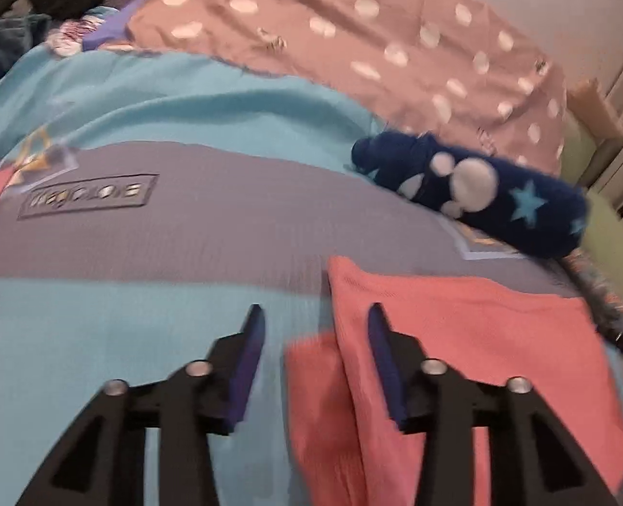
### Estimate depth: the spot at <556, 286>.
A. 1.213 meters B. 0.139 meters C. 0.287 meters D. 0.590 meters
C

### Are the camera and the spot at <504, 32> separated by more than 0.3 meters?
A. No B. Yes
B

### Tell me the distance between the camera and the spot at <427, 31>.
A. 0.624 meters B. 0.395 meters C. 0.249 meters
A

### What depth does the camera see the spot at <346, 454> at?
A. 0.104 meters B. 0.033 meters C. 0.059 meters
A

